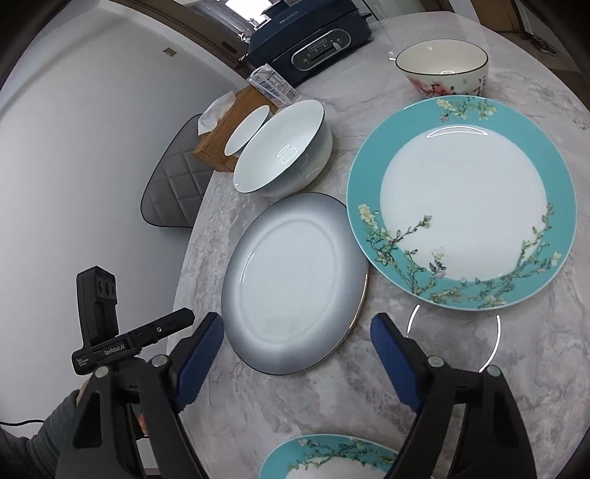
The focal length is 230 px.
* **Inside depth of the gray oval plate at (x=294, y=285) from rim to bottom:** 0.014 m
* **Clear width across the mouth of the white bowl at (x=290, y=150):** 0.147 m
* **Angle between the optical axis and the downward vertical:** 48°
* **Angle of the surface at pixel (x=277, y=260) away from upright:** 85°
